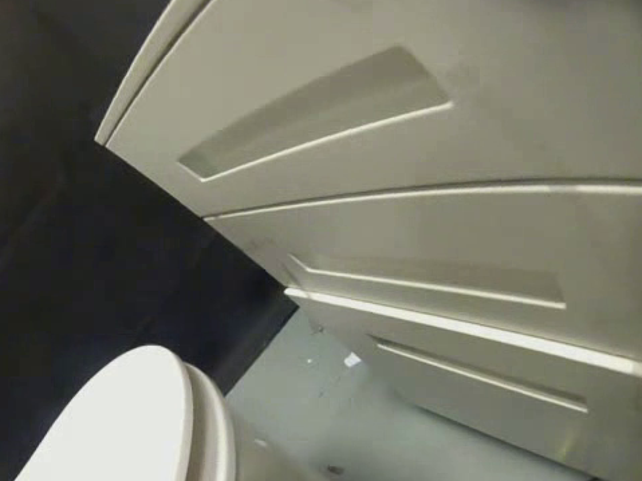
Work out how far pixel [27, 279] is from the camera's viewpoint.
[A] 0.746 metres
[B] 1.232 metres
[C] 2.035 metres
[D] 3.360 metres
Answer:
A
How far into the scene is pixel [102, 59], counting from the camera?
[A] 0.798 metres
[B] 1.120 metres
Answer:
A
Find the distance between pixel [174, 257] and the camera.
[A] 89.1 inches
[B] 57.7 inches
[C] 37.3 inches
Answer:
C
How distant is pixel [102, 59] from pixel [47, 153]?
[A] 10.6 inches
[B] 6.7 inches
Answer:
A
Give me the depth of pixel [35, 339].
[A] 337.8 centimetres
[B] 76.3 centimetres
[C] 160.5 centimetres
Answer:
B
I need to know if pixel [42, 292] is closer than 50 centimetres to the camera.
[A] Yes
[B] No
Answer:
B
